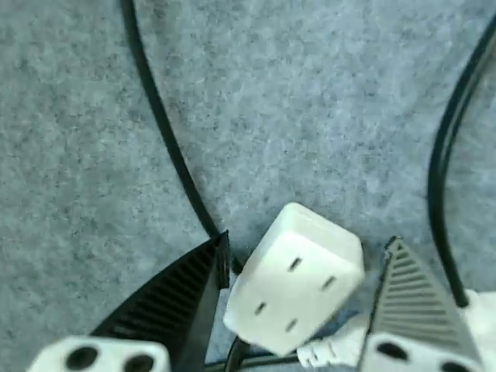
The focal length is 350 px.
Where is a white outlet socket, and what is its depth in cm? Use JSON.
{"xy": [298, 282], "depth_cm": 12.3}
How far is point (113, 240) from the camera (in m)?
0.160
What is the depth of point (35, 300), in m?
0.190
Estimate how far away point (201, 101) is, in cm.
12.6
